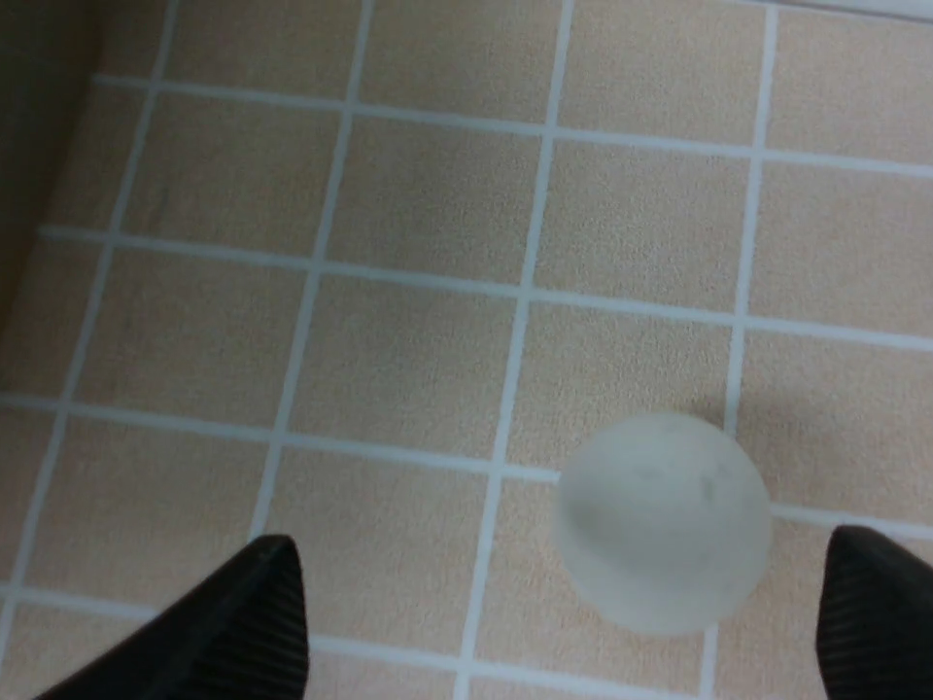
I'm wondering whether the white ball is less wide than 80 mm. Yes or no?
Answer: Yes
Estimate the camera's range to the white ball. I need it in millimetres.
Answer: Approx. 147 mm
